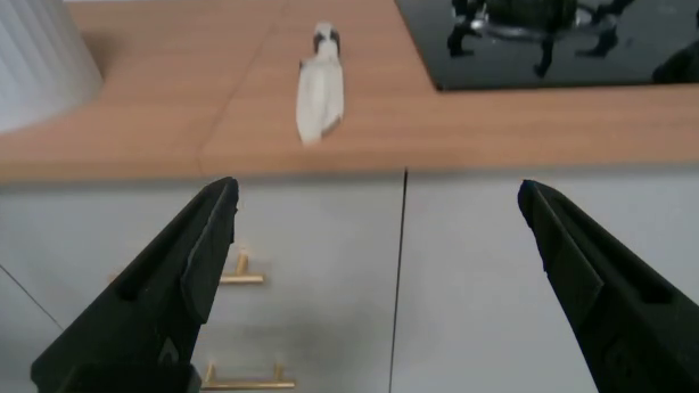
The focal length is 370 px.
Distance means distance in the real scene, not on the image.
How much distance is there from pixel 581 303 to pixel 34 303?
1.879ft

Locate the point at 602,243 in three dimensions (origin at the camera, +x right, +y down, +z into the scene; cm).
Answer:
(6.2, 1.1, 9.0)

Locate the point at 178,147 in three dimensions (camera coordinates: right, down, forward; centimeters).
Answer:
(-13.3, -3.8, 28.9)

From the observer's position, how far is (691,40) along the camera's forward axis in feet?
1.29

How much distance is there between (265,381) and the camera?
54.8 centimetres

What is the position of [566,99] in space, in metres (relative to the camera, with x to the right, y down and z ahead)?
(0.184, -0.082, 0.311)

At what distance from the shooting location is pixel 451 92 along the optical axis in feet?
1.06

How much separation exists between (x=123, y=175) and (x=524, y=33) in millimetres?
434

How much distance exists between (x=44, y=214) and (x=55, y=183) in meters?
0.05

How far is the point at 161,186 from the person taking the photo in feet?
1.07

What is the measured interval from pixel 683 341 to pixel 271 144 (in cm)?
25.5

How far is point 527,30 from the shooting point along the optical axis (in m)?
0.43

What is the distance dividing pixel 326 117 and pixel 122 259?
0.916ft

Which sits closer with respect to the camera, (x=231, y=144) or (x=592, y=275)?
(x=592, y=275)

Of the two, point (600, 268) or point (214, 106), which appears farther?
point (214, 106)

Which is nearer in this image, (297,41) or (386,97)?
(386,97)

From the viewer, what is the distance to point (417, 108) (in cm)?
30.7

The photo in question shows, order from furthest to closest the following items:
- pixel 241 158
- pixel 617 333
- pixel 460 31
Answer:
pixel 460 31
pixel 241 158
pixel 617 333

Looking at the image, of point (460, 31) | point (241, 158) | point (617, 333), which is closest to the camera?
point (617, 333)

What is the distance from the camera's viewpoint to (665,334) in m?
0.07

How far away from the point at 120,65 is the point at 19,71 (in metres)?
0.11

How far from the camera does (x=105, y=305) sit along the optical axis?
0.07 metres

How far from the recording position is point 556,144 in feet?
0.91
